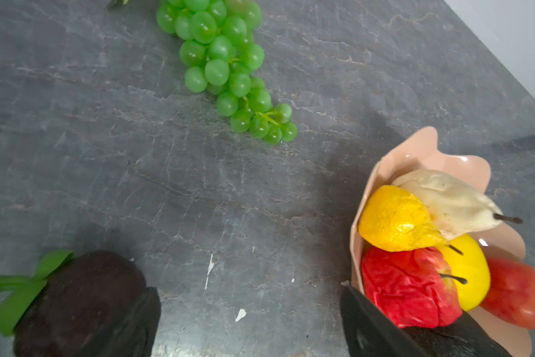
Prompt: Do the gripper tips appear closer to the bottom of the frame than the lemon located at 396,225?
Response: Yes

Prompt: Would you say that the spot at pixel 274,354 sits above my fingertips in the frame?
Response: No

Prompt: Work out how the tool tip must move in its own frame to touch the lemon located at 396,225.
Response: Right 11.4 centimeters, then down 2.9 centimeters, then forward 7.6 centimeters

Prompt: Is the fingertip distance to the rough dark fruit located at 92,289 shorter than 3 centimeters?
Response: No

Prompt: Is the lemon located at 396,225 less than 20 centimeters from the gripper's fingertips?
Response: Yes

